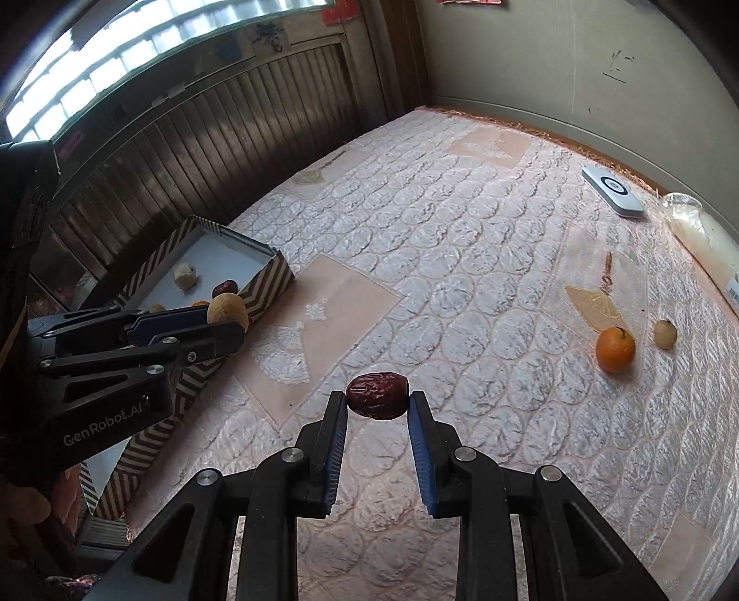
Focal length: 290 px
**Question:** How far is the spot at pixel (252, 503) from me, looking through this camera?
[a] 3.4 inches
[b] 2.2 inches
[c] 8.2 inches
[d] 5.3 inches
**Answer:** [b] 2.2 inches

**Question:** Which has the larger depth value, the spot at pixel (303, 112) or the spot at pixel (551, 323)?
[a] the spot at pixel (551, 323)
[b] the spot at pixel (303, 112)
**Answer:** [b] the spot at pixel (303, 112)

**Question:** How much distance lies between the spot at pixel (380, 238) and the spot at pixel (551, 323), point to point?
[a] 3.6 inches
[b] 6.6 inches
**Answer:** [b] 6.6 inches

**Question:** Distance of the spot at pixel (606, 280) from the lens?
[a] 16.3 inches
[b] 35.8 inches
[c] 7.5 inches
**Answer:** [c] 7.5 inches

